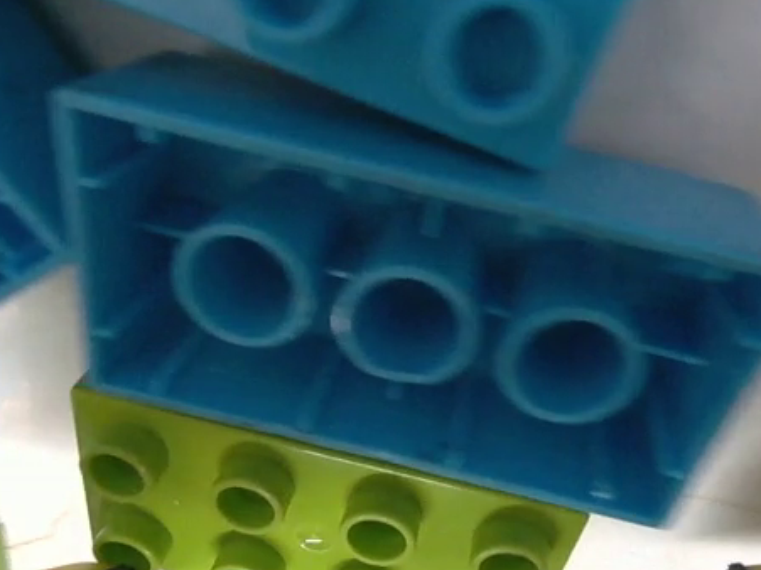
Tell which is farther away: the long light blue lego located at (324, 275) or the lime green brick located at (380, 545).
The lime green brick
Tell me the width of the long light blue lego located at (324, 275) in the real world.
3.3 centimeters
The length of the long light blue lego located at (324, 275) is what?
6.3 centimeters
